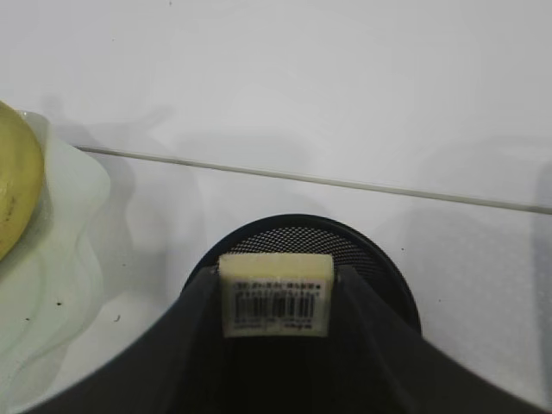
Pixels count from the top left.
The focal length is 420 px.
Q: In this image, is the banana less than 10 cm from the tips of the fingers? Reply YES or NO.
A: NO
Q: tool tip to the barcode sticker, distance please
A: 0.9 cm
